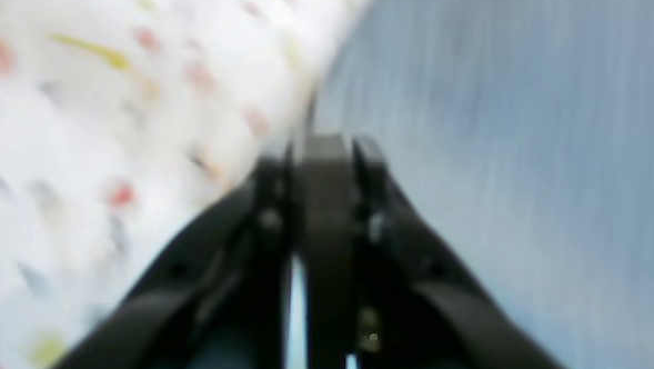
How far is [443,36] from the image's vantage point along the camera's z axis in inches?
12.03

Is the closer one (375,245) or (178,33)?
(375,245)

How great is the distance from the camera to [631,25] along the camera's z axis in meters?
0.343

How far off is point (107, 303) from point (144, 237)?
29 mm

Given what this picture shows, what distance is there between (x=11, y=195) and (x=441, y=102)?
0.193 meters

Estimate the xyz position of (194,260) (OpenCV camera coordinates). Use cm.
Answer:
(-1.9, 1.1, 8.7)

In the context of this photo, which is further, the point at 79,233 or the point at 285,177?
the point at 79,233

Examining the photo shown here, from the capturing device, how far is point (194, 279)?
0.084m

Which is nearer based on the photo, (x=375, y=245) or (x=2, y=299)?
(x=375, y=245)

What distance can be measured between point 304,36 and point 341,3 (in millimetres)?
26

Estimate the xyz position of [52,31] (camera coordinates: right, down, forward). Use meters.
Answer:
(-0.108, -0.060, 0.237)

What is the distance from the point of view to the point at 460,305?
0.079 metres

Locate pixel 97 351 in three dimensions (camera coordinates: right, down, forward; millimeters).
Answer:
(-27, 20, 70)

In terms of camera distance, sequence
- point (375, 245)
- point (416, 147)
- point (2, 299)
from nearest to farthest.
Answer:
point (375, 245) → point (2, 299) → point (416, 147)

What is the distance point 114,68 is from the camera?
0.796 ft

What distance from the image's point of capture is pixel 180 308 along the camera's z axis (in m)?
0.078

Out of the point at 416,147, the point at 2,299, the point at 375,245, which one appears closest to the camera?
the point at 375,245

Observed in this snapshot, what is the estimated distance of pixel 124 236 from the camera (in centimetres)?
23.3

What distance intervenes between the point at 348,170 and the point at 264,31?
0.173 meters

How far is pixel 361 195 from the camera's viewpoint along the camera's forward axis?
0.344ft

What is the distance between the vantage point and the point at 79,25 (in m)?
0.241

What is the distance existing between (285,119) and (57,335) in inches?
4.93

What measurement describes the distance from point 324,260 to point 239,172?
0.161m
